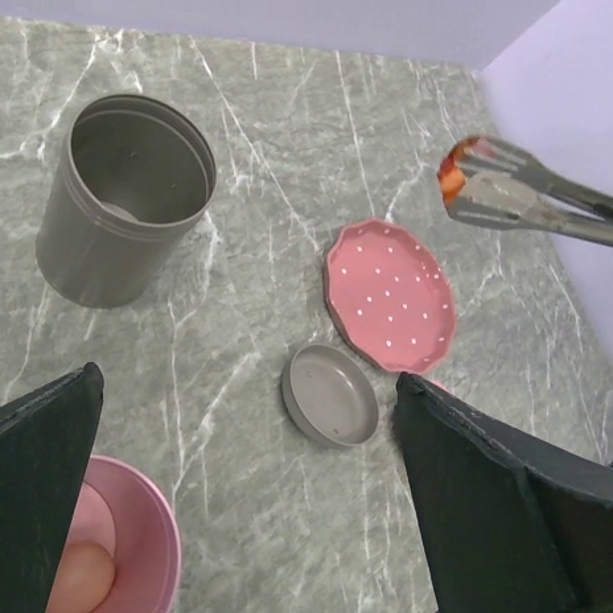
<question>how far ahead along the gripper direction is the pink pot located at <131, 555>
In cm, please.</question>
<answer>2 centimetres</answer>
<question>Where does the pink pot located at <131, 555> sit laterally compared with the fingertips? In cm, please.</question>
<answer>Left by 9 centimetres</answer>
